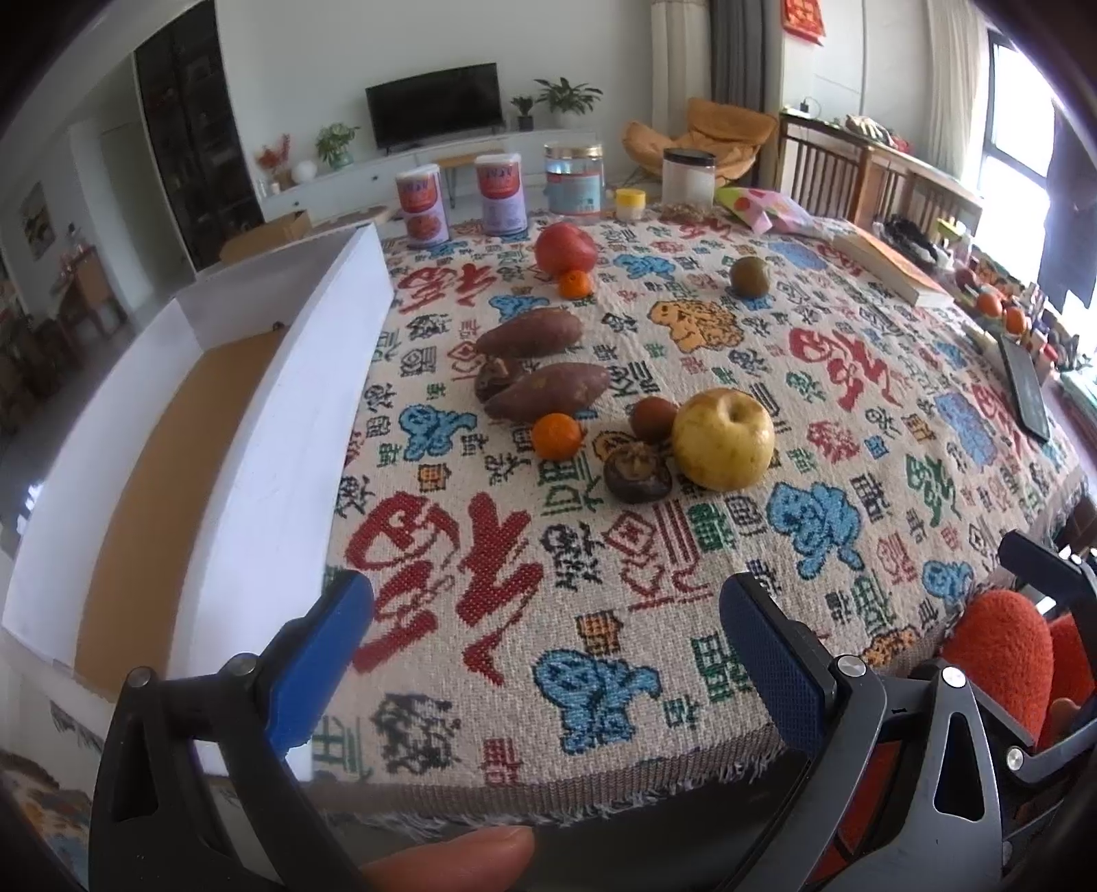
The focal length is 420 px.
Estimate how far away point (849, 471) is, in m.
0.255
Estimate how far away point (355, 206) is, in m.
2.333
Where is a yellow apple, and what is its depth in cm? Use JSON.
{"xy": [721, 438], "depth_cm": 22.4}
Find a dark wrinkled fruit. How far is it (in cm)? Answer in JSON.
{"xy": [637, 475], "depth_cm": 24.1}
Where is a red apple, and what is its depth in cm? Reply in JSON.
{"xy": [561, 249], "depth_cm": 40.1}
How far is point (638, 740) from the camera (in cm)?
16.7
